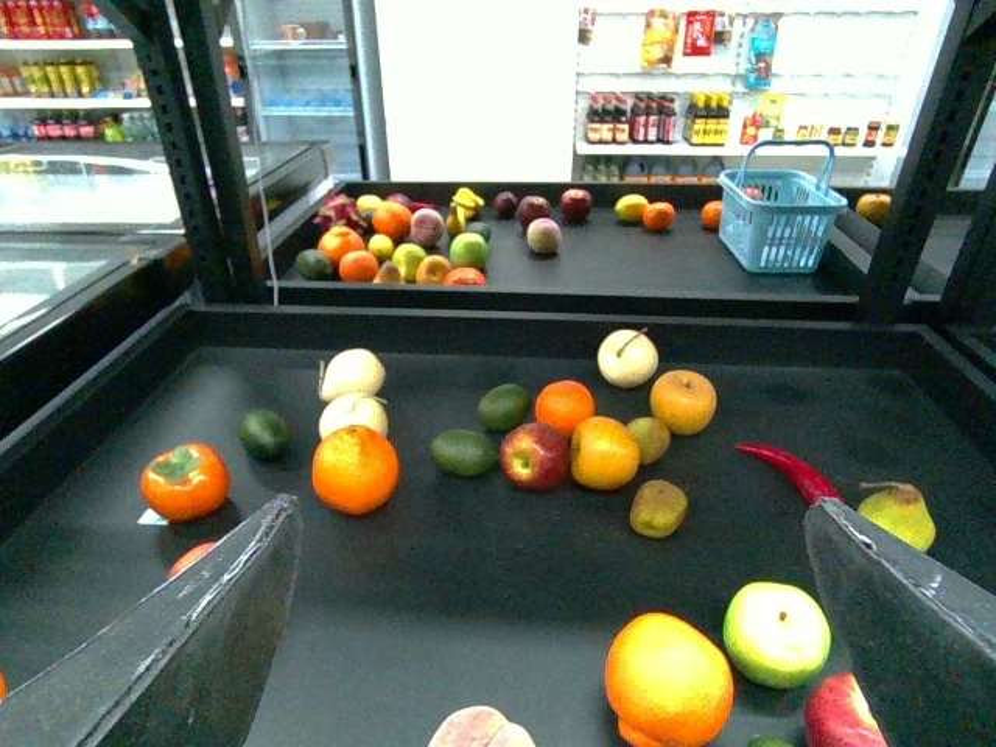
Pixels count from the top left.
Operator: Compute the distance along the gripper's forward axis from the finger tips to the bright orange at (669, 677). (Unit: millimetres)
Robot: 210 millimetres.
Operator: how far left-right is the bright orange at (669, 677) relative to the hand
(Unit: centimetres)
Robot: 11.9 centimetres to the right.
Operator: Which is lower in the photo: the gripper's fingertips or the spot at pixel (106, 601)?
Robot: The spot at pixel (106, 601).
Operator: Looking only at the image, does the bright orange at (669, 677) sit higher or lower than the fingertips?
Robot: Lower.
